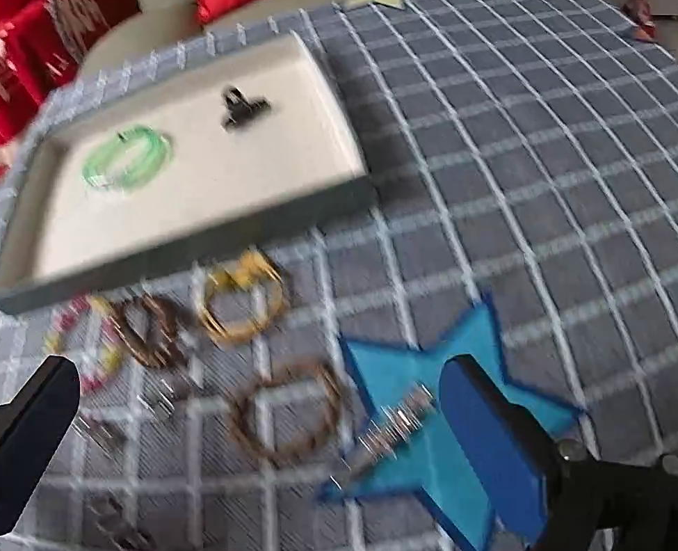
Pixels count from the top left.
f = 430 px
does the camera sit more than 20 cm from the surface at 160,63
Yes.
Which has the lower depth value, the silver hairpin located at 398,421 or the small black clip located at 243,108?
silver hairpin
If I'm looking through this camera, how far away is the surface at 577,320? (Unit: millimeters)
204
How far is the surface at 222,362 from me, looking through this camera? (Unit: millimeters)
226
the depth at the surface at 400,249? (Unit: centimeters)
24.6
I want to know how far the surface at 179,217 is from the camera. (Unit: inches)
11.2
